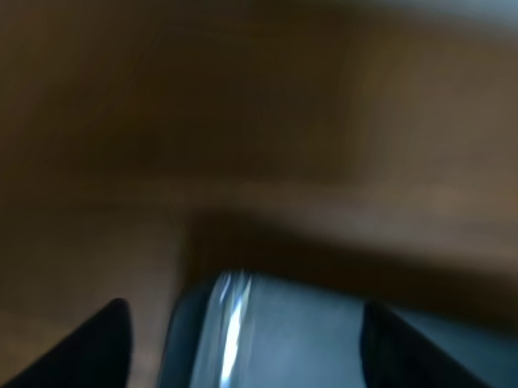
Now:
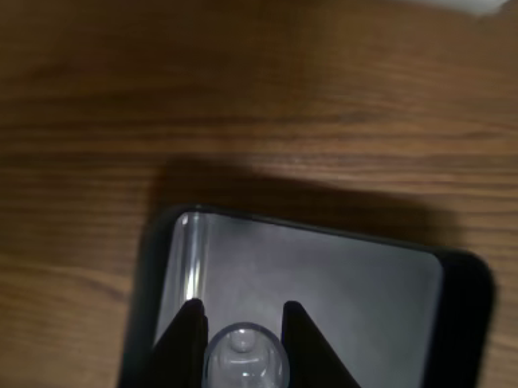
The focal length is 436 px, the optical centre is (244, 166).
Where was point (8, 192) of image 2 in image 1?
[13, 249]
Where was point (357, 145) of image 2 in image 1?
[439, 209]
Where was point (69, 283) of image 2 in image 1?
hidden
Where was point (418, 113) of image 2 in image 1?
[515, 172]
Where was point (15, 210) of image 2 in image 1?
[20, 270]
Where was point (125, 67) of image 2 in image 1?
[158, 105]
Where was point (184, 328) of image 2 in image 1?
on the gripper
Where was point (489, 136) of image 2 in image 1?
out of view
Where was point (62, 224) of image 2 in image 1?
[74, 291]
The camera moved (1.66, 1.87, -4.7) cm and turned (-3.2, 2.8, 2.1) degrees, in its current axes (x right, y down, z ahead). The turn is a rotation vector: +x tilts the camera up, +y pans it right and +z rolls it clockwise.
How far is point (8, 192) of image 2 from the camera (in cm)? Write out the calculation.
Match in image 1: (13, 249)
Lens distortion: small
With the camera's turn undone = (13, 249) rotated by (3.2, -2.8, -2.1) degrees = (-10, 235)
Shift in y = 235 - 192 = 43 px
Pixels from centre = 235 - 166 = 69 px
Depth = (focal length × move down - pixels from centre × move ahead) / shift = (436 × 1.87 - 69 × (-4.7)) / 43 = (815.32 - (-324.3)) / 43 = 1139.62 / 43 = 26.5 cm
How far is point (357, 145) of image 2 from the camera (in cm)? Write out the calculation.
Match in image 1: (439, 209)
Lens distortion: small
With the camera's turn undone = (439, 209) rotated by (3.2, -2.8, -2.1) degrees = (414, 177)
Shift in x = 414 - 357 = 57 px
Pixels from centre = 414 - 244 = 170 px
Depth = (focal length × move right - pixels from centre × move ahead) / shift = (436 × 1.66 - 170 × (-4.7)) / 57 = (723.76 - (-799)) / 57 = 1522.76 / 57 = 26.7 cm
